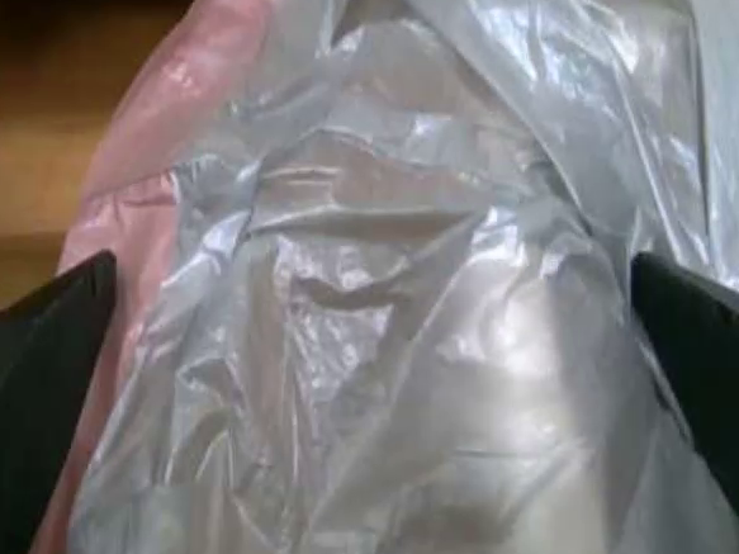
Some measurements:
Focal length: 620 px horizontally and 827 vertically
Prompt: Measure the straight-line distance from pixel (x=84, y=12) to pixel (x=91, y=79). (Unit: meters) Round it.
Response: Estimated: 0.07 meters.

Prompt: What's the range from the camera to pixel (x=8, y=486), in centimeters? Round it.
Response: Pixel (x=8, y=486) sits about 8 centimeters away.

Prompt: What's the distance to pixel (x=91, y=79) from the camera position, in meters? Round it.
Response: That's 0.46 meters.

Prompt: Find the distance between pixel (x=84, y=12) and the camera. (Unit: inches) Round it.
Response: Looks like 19 inches.

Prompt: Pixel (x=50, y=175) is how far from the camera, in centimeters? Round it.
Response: Around 41 centimeters.

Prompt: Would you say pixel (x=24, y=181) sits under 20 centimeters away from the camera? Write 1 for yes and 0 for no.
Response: 0

